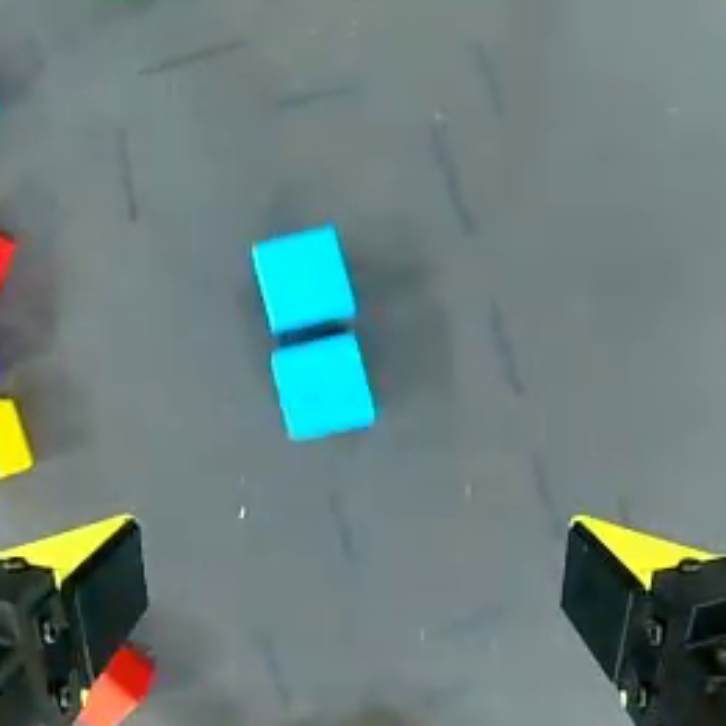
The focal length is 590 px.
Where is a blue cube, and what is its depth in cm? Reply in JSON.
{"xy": [322, 383], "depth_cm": 19.6}
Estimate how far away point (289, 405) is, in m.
0.195
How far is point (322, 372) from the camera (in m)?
0.197
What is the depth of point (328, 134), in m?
0.236
